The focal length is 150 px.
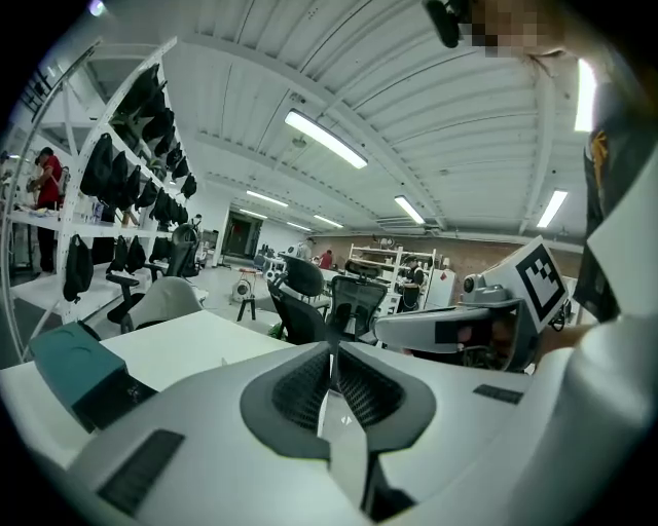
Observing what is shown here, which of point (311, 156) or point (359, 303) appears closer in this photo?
point (359, 303)

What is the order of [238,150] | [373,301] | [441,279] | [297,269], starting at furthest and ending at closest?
[441,279] → [238,150] → [373,301] → [297,269]

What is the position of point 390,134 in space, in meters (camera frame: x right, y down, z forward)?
(0.772, -1.754, 1.627)

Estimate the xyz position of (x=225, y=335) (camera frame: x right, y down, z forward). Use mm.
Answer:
(-388, 254, 479)

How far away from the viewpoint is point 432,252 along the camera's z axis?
393.0cm

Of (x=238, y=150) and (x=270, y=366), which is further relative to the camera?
(x=238, y=150)

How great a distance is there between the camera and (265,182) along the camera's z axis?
3.800 meters

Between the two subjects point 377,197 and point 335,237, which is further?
point 335,237

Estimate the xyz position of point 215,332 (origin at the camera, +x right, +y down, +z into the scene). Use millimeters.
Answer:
(-428, 244, 470)

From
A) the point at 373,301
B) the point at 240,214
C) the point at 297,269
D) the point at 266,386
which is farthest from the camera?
the point at 240,214

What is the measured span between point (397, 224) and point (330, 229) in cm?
205.5

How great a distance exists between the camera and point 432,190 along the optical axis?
2.565m

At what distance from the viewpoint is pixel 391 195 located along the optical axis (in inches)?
128.38

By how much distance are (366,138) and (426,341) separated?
7.567 ft

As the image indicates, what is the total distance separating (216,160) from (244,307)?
12.628 ft

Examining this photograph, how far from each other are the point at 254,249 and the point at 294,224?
4.579 feet

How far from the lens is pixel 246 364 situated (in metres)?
0.069

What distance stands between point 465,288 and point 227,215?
5080mm

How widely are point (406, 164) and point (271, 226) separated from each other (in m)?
3.772

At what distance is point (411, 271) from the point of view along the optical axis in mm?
3679

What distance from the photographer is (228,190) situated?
381.4cm

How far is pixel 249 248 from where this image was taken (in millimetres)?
4231

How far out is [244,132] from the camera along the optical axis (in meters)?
1.946
